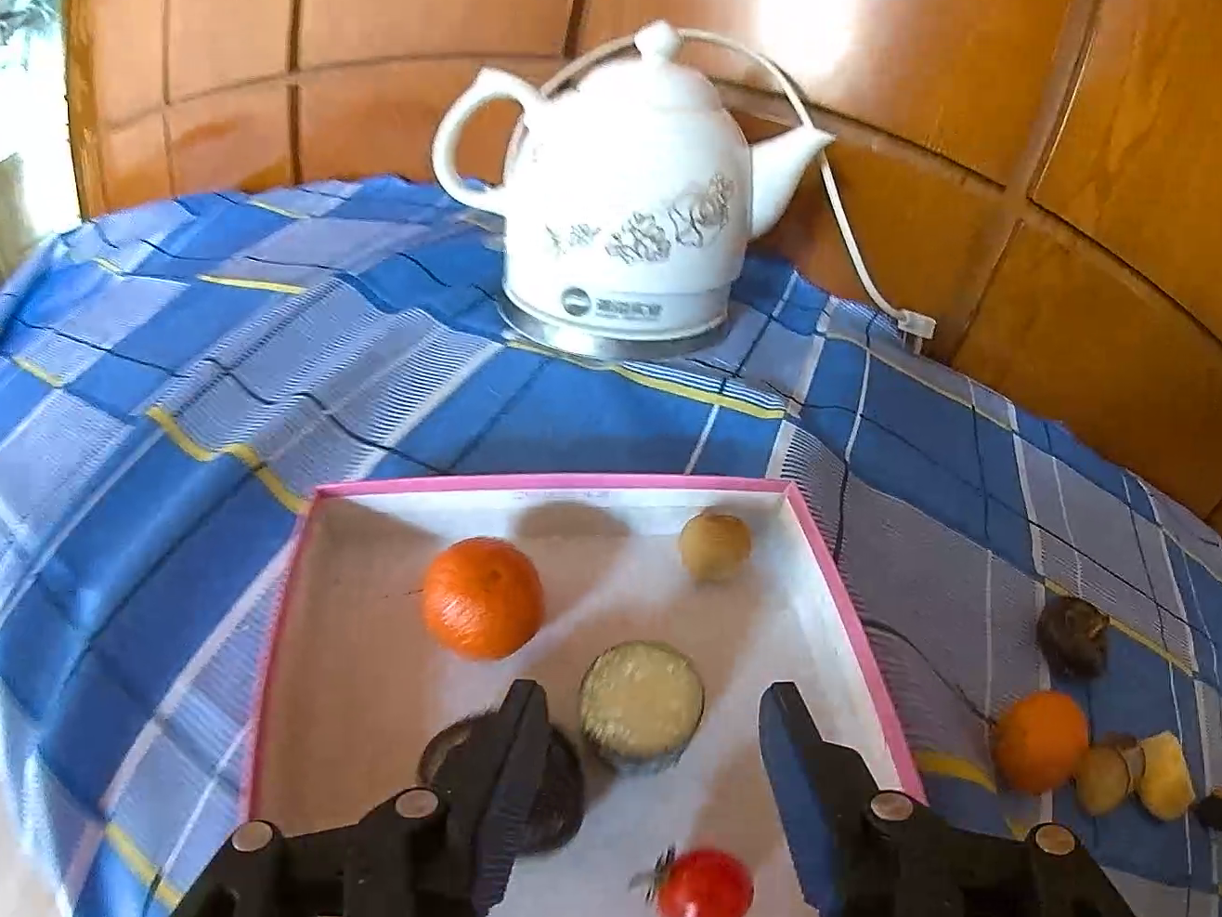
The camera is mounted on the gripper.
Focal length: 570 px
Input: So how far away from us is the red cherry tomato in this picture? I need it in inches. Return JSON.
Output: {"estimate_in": 5.0}
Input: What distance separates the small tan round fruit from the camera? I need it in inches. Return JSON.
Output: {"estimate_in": 8.2}
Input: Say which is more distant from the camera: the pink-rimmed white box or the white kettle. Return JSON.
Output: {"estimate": "white kettle"}
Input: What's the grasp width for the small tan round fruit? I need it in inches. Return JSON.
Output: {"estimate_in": 1.1}
